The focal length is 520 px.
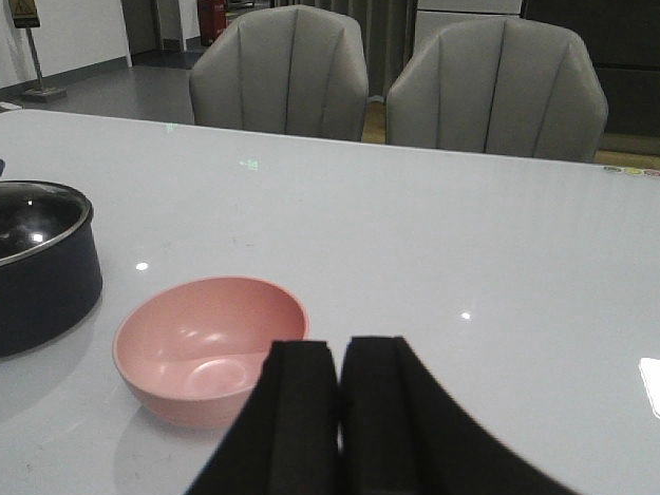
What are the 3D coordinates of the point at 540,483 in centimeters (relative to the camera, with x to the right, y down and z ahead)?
(2.7, 3.1, 6.9)

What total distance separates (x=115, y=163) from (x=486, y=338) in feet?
2.020

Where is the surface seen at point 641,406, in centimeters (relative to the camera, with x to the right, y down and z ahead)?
(22.9, 11.7, 38.9)

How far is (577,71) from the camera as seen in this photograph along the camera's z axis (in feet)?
3.615

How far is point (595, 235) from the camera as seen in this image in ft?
2.023

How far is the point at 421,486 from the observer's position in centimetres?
7.6

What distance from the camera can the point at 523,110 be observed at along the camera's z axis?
1.191 metres

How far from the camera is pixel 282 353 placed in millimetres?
106

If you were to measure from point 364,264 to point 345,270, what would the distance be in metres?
0.025

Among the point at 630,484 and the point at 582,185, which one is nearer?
the point at 630,484

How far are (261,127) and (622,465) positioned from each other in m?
1.230

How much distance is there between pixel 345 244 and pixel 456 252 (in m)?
0.123

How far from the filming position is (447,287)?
1.707ft

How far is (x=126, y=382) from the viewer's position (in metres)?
0.329

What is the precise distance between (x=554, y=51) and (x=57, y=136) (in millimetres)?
1022

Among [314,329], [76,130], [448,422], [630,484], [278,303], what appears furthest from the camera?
[76,130]

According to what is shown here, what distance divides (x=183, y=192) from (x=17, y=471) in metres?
0.435

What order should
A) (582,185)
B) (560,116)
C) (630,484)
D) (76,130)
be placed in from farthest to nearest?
(560,116) > (76,130) > (582,185) > (630,484)

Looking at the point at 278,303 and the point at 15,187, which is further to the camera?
the point at 15,187

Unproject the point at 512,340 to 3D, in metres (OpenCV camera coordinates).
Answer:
(0.157, 0.080, 0.451)

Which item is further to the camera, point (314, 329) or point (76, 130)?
point (76, 130)

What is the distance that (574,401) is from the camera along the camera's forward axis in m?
0.392

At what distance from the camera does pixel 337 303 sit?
492 millimetres
